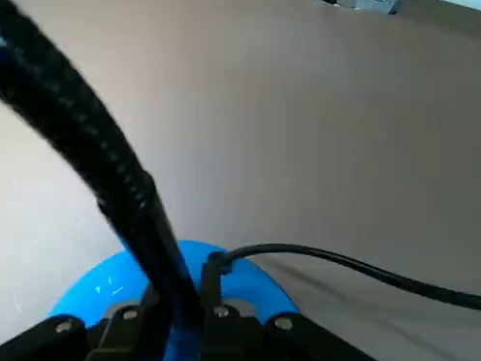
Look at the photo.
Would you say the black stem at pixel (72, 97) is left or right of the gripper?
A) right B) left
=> B
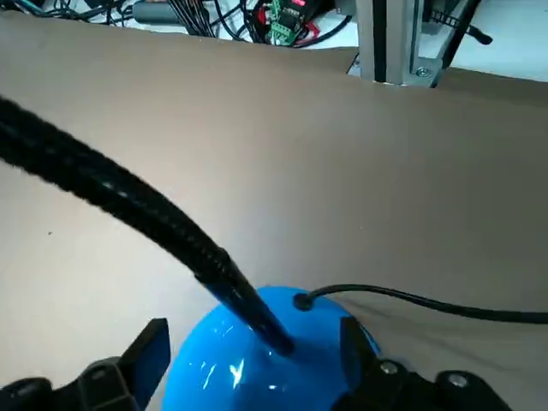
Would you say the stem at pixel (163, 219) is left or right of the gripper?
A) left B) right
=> A
